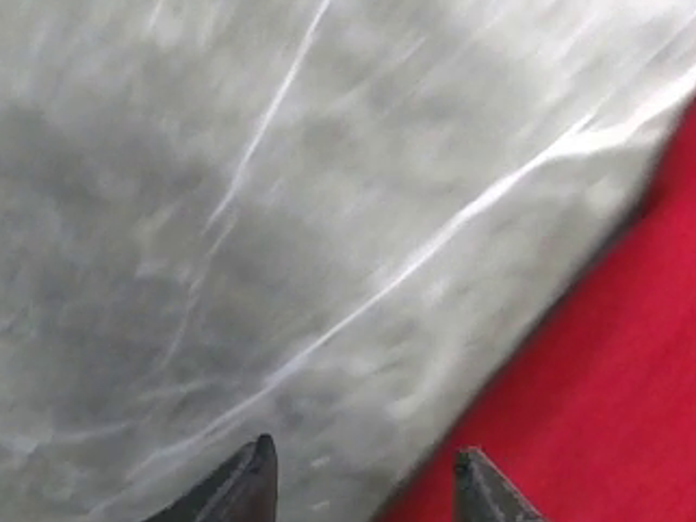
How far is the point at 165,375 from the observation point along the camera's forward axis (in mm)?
150

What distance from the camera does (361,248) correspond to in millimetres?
159

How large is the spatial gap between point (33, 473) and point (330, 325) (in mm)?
59

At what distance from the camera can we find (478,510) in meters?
0.108

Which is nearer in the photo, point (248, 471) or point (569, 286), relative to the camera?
point (248, 471)

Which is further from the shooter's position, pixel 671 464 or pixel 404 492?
pixel 671 464

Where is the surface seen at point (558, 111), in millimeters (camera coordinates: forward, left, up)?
(168, -41, 29)

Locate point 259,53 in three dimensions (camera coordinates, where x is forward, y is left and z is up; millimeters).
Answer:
(141, 14, 33)

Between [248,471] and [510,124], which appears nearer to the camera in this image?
[248,471]

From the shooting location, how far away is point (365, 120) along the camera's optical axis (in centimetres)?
15.2

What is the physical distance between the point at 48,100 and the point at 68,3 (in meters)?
0.014

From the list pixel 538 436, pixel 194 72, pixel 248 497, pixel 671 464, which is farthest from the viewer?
pixel 671 464

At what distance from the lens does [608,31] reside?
6.61 inches

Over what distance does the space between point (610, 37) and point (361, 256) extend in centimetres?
6.5

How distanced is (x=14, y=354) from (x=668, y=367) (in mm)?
146

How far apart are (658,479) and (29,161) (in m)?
0.169

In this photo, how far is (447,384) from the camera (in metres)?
0.177

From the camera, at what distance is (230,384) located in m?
0.156

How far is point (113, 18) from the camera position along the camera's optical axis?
0.131m

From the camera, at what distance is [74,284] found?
0.139 metres

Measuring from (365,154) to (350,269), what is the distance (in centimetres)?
2.1

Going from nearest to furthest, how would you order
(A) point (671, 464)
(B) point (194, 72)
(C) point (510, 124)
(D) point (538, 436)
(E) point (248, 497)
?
(E) point (248, 497) < (B) point (194, 72) < (C) point (510, 124) < (D) point (538, 436) < (A) point (671, 464)

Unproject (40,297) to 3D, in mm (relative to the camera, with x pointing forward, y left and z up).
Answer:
(138, 49, -6)
